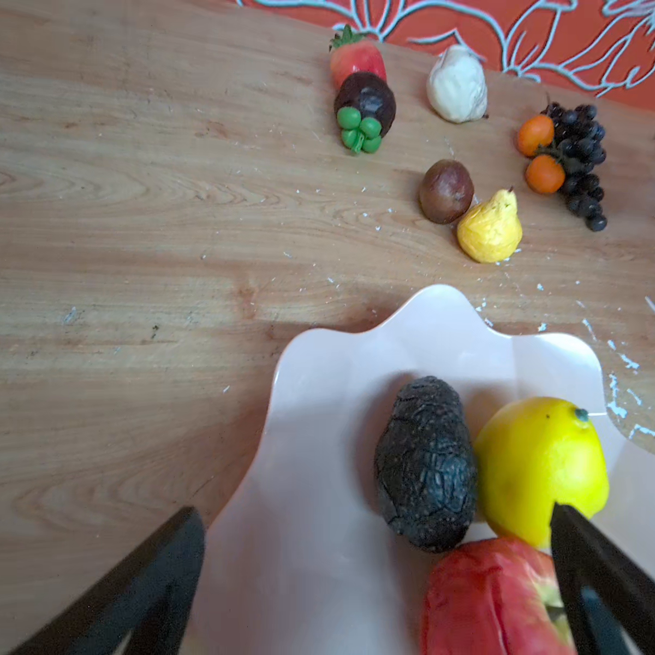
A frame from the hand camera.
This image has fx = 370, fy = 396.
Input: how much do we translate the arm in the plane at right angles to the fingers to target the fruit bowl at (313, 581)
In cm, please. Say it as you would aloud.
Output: Left: three centimetres, then down: ten centimetres
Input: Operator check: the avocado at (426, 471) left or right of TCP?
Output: Right
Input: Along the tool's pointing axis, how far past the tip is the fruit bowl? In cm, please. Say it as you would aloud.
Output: Four centimetres
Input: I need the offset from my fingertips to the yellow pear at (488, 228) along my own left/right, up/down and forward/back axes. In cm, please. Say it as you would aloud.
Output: Right: ten centimetres, then up: one centimetre, then forward: twenty-five centimetres
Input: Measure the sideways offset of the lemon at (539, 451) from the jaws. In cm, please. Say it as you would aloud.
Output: Right: eight centimetres
